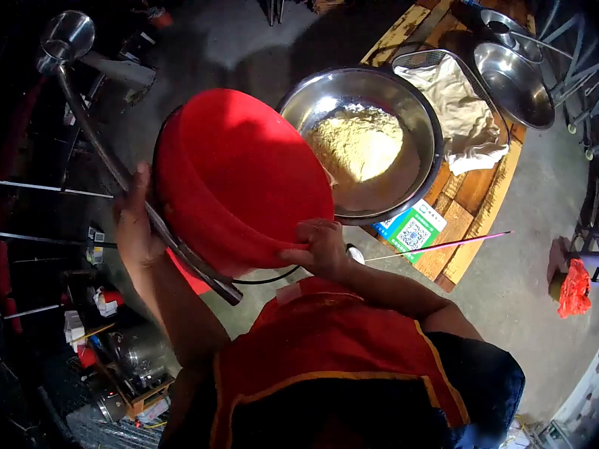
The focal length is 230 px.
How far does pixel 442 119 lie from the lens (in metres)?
0.505

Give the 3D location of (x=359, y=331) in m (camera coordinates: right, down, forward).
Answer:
(0.066, 0.118, 0.228)

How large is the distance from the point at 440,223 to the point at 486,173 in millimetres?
215

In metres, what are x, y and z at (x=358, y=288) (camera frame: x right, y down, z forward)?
(0.086, 0.094, 0.321)

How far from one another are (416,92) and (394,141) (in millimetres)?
140

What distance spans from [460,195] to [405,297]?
0.381 meters

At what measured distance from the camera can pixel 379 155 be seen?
19.85 inches

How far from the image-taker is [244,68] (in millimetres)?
1596

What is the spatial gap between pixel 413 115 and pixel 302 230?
0.468 meters

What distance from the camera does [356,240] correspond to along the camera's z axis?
51.52 inches

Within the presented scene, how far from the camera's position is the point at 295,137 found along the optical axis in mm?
440

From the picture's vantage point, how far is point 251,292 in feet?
4.993

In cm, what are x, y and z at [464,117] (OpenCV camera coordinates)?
(47.0, -31.0, 47.7)

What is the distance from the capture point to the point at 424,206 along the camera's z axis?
0.533 meters

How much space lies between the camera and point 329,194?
0.417 metres

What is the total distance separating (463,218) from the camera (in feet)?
1.630
